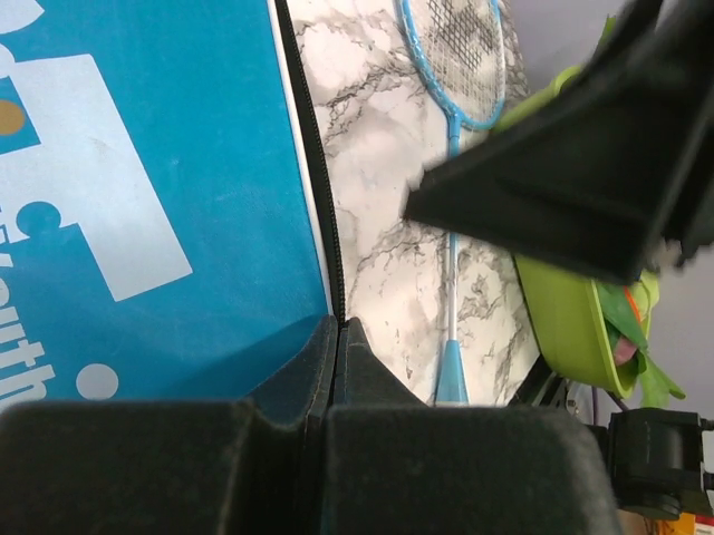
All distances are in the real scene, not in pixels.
Work out how far the point at x=296, y=136 is from the point at x=517, y=377. A rough figure will do.
about 39 cm

So how far away from us is the point at x=517, y=377 in this picture? A rough figure will do.
about 45 cm

How far away does the point at x=464, y=67 sit from the point where this was shot? A rough figure will do.
about 44 cm

Compute the depth of the point at x=329, y=89 in camera coordinates. A rough figure will do.
about 29 cm

What distance is the point at x=296, y=136 from the camera at? A rough figure will do.
about 15 cm

What's the depth of the point at x=206, y=441 in this frame? A rough figure will do.
about 3 cm

